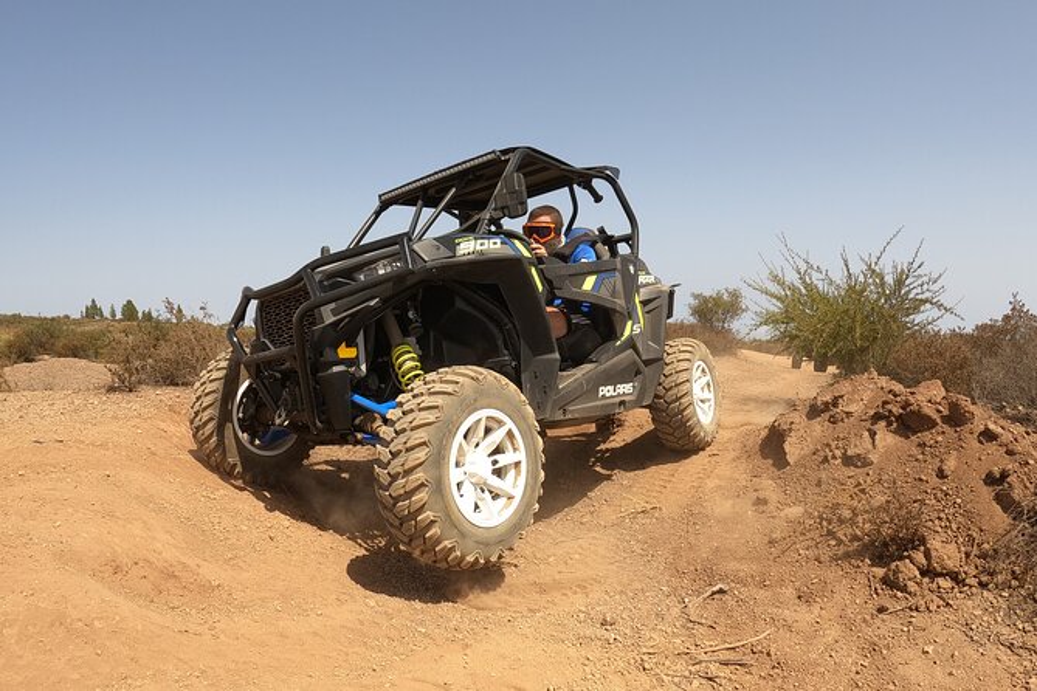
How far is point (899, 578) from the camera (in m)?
3.686
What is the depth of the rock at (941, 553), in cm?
365.4
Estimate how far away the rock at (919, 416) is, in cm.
509.0
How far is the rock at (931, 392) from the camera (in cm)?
553.9
